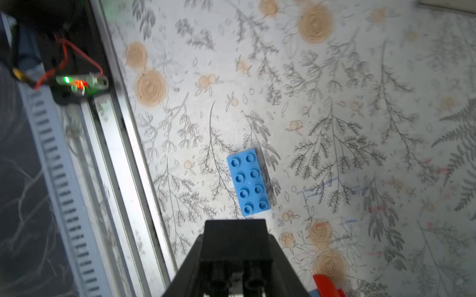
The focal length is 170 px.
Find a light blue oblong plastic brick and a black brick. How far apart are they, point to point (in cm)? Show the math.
Light blue oblong plastic brick: at (249, 181), depth: about 17.8 cm
Black brick: at (235, 231), depth: about 8.0 cm
Gap across the image: about 1.5 cm
Depth gap = 17.8 - 8.0 = 9.8 cm
Total distance = sqrt(gap across the image^2 + depth gap^2) = sqrt(1.5^2 + 9.8^2) = 9.9 cm
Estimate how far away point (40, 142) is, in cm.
20.9
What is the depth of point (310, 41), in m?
0.188
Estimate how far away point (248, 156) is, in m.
0.178
